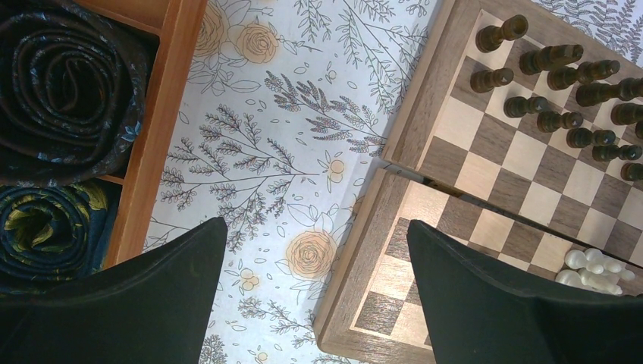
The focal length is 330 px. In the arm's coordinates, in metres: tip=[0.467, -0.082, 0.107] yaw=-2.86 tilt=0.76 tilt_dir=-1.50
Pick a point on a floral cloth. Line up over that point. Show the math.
Floral cloth: pixel (304, 64)
Going straight down, the gripper lands at: (294, 193)
Gap right in the image ≈ 0.008 m
Gap up in the image ≈ 0.093 m
Image right, in the arm's axes = (cos(yaw), sin(yaw)) = (cos(-2.86), sin(-2.86)) = (-0.961, -0.278)
Image up, in the arm's axes = (-sin(yaw), cos(yaw)) = (0.278, -0.961)
Move = gap right × image right + gap up × image up = 0.008 × (-0.961, -0.278) + 0.093 × (0.278, -0.961) = (0.018, -0.092) m
New position = tip + move = (0.467, -0.082) + (0.018, -0.092) = (0.485, -0.174) m
Length of the move = √(0.018² + (-0.092)²) = 0.094 m
Already lined up (within 0.02 m)? 0.094 ≥ 0.02, so no
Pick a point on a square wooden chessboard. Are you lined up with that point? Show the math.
Square wooden chessboard: pixel (483, 152)
Going straight down, the gripper lands at: (294, 193)
Gap right in the image ≈ 0.137 m
Gap up in the image ≈ 0.031 m
Image right, in the arm's axes = (cos(yaw), sin(yaw)) = (cos(-2.86), sin(-2.86)) = (-0.961, -0.278)
Image up, in the arm's axes = (-sin(yaw), cos(yaw)) = (0.278, -0.961)
Move = gap right × image right + gap up × image up = 0.137 × (-0.961, -0.278) + 0.031 × (0.278, -0.961) = (-0.123, -0.068) m
New position = tip + move = (0.467, -0.082) + (-0.123, -0.068) = (0.344, -0.150) m
Length of the move = √((-0.123)² + (-0.068)²) = 0.141 m
Lined up (within 0.02 m)? 0.141 ≥ 0.02, so no
